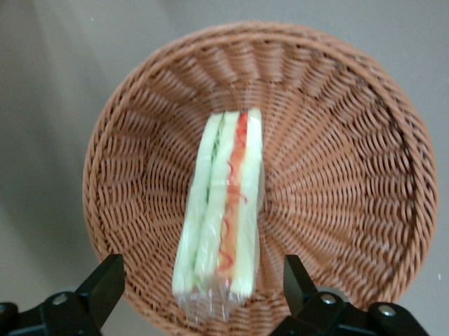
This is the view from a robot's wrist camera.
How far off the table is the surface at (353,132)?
0.018 m
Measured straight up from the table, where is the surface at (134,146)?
0.026 m
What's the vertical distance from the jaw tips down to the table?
0.125 m
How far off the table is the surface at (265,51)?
0.041 m
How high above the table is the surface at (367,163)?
0.018 m
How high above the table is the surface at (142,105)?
0.039 m
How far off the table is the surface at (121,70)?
0.000 m
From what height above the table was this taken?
0.274 m
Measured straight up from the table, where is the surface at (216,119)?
0.035 m
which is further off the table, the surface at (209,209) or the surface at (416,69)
The surface at (209,209)
